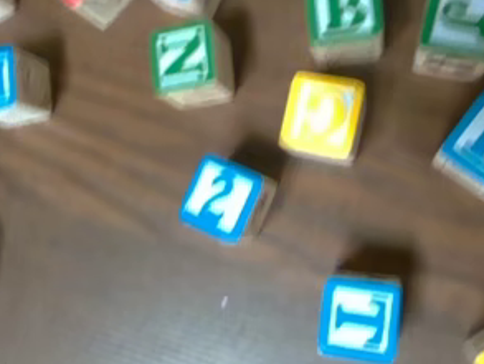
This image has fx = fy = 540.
Would the yellow cube @ column 324, row 101 get closer to the centre if the camera's view shifted right?
Yes.
Which side border of the image, left or right, has more space between it and the green-lettered cube @ column 461, row 38?
Left.
Someone faces the lens and wants the yellow cube @ column 324, row 101. Starting from the green-lettered cube @ column 461, row 38, which way should they reach, their right or left?
Right.
